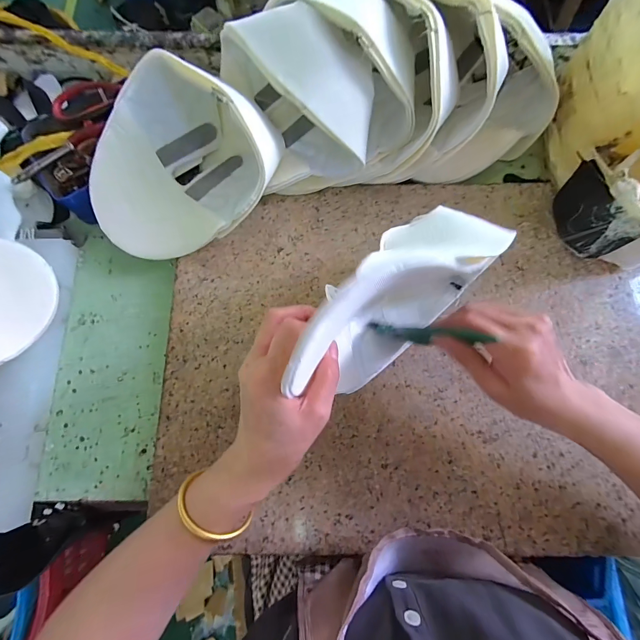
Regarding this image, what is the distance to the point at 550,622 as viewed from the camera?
206 mm

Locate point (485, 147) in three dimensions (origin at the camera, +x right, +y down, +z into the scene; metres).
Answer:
(0.198, -0.206, 0.384)

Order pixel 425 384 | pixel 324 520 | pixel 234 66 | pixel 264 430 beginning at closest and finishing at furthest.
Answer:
pixel 264 430 → pixel 324 520 → pixel 425 384 → pixel 234 66

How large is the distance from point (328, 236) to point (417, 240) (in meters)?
0.122

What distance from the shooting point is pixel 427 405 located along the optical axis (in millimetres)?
326

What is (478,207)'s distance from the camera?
0.377 meters

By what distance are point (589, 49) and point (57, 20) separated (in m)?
1.457

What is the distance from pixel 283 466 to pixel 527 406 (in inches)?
7.20

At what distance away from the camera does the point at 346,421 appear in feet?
1.060

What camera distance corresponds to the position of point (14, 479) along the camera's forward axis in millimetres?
309

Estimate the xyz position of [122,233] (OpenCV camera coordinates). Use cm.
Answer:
(-22.1, -9.7, 36.1)

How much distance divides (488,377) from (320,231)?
0.234m

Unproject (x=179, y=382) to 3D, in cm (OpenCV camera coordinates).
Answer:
(-14.6, 6.4, 33.4)

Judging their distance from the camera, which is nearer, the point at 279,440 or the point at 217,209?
the point at 279,440

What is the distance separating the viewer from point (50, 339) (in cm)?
34.4

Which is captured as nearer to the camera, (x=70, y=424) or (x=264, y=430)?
(x=264, y=430)

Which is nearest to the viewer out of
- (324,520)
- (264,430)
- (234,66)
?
(264,430)

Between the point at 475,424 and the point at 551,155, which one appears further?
the point at 551,155

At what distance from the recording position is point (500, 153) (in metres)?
0.383

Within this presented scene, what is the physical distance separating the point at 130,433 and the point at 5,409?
0.382ft

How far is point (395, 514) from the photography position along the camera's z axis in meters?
0.301

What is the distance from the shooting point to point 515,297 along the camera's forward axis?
0.350 metres

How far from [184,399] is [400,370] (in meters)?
0.224
